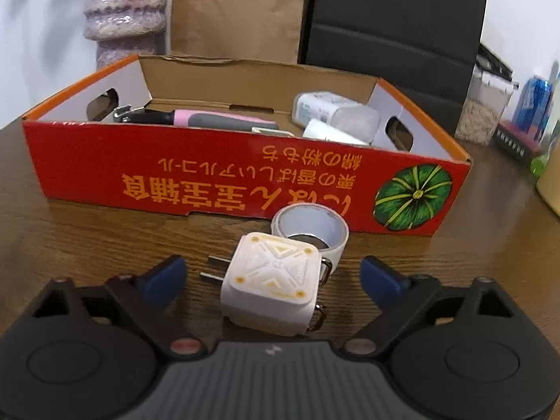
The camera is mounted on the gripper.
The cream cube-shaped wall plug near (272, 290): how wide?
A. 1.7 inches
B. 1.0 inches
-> A
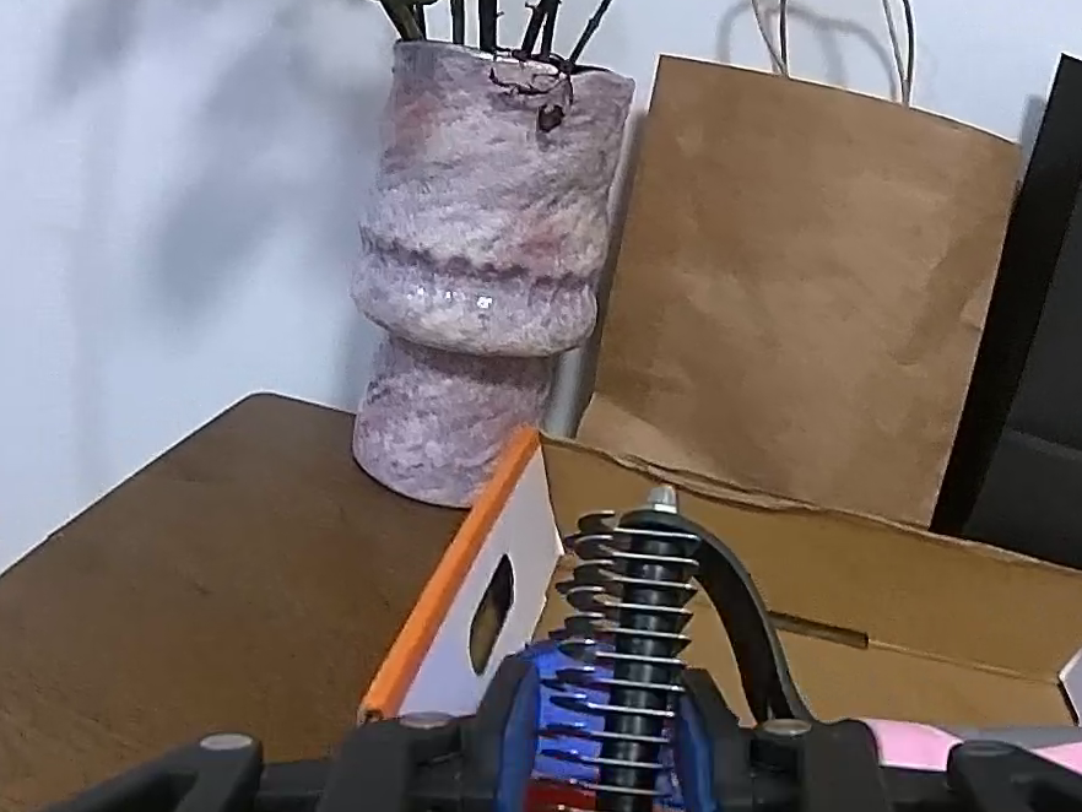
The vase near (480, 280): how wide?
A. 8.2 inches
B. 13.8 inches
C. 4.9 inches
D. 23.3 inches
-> C
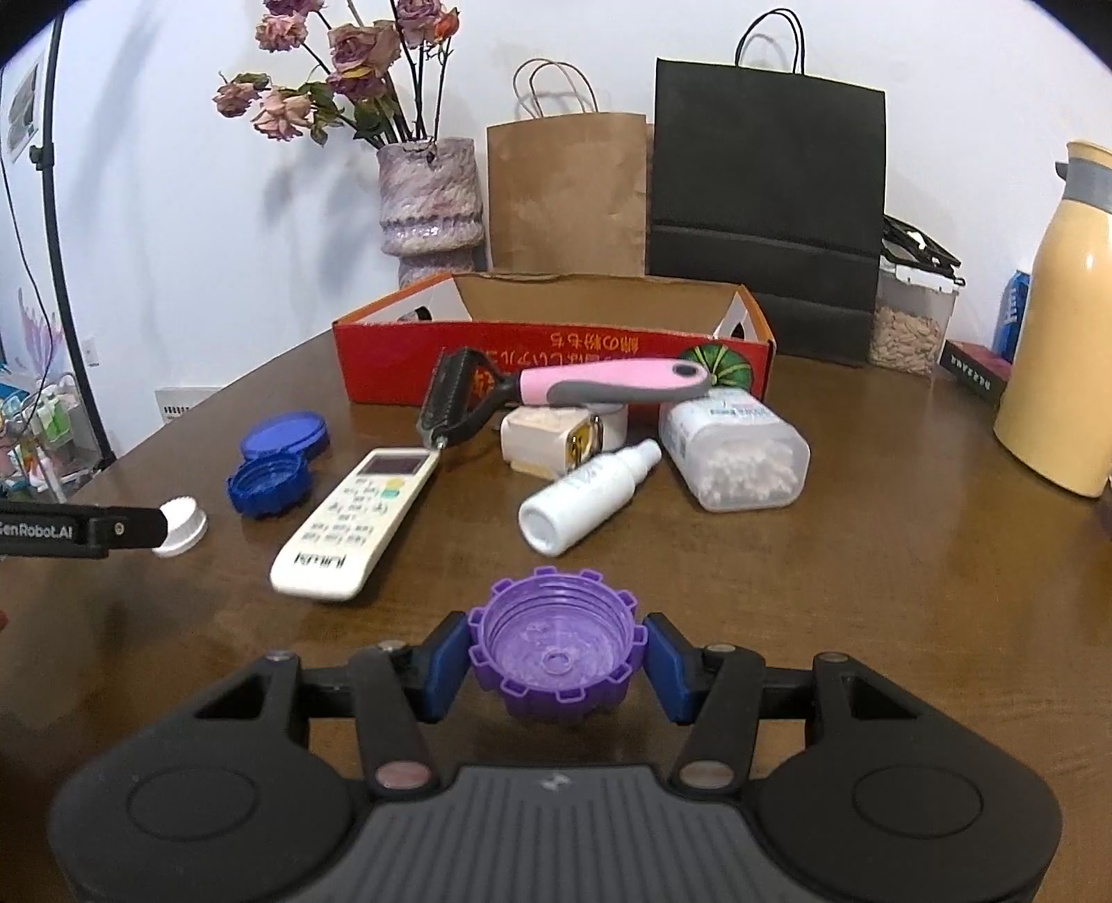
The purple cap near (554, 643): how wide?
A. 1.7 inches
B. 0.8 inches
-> A
